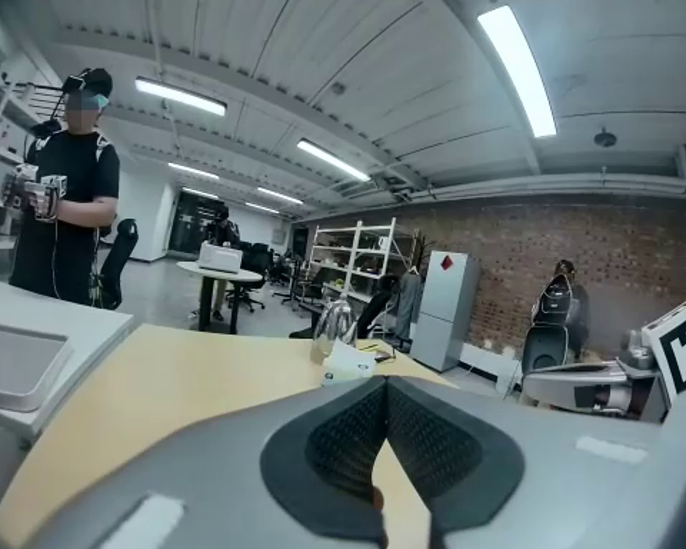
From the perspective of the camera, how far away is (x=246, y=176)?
4.937 meters

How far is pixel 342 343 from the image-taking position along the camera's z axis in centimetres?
62.8

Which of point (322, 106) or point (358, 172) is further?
point (358, 172)

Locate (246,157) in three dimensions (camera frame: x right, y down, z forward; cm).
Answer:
(-197.6, -228.8, 394.5)

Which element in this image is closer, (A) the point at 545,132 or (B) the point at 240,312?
(A) the point at 545,132

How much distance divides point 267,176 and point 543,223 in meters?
5.311

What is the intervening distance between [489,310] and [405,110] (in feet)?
8.698

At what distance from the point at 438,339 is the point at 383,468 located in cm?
237.6

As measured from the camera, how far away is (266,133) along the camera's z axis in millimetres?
3028

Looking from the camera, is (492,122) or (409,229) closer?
(492,122)

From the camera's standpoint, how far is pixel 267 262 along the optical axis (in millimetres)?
3891

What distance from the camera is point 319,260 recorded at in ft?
16.872

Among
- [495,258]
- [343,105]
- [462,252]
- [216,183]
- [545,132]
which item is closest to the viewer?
[545,132]

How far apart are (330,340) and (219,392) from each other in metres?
0.351

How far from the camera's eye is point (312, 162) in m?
3.802

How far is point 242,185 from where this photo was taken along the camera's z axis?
5110 mm

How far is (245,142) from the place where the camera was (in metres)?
3.406

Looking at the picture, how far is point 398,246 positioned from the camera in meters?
3.807

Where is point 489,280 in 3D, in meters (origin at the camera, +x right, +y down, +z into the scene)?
(1.928, 0.086, 2.450)

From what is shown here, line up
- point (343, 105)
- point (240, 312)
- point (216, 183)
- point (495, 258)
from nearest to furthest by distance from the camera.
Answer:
point (343, 105) → point (495, 258) → point (240, 312) → point (216, 183)

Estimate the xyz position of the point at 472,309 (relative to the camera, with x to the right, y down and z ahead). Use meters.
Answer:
(1.728, 0.481, 2.556)

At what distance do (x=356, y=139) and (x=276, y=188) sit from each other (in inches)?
121.93

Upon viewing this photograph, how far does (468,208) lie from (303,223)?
3832 mm
